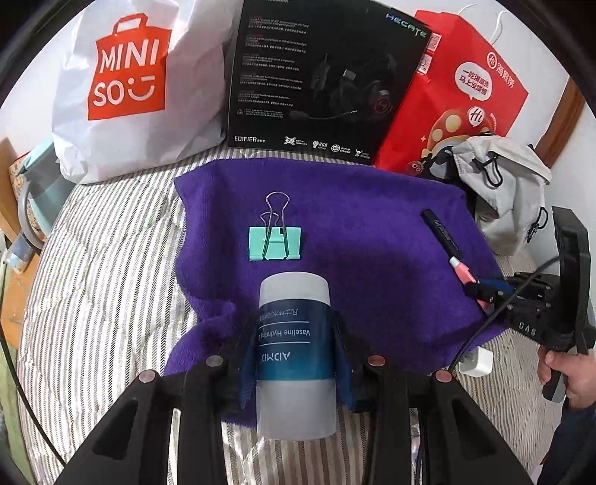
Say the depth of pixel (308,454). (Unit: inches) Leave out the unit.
4.5
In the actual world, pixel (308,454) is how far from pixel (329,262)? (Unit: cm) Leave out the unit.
15.5
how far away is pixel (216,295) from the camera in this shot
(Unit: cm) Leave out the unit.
13.5
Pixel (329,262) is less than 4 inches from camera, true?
No.
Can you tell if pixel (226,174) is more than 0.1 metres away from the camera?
Yes.
